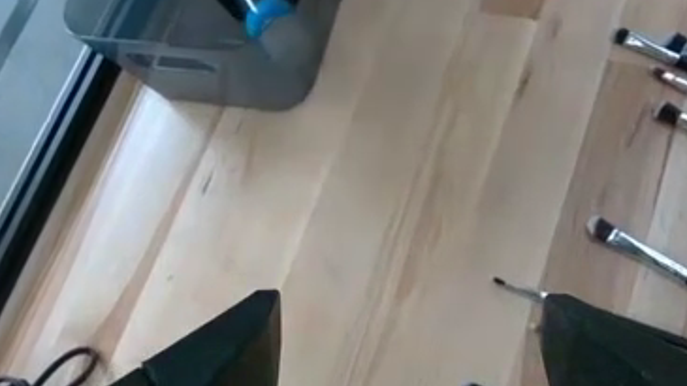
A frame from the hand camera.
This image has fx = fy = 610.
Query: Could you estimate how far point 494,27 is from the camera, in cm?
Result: 37.6 centimetres
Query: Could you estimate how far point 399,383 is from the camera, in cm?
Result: 31.4 centimetres
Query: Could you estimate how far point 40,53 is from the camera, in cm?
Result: 172.2 centimetres
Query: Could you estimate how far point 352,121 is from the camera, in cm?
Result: 38.0 centimetres
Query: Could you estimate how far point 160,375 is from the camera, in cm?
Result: 7.2 centimetres
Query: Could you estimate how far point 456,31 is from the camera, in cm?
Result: 38.3 centimetres
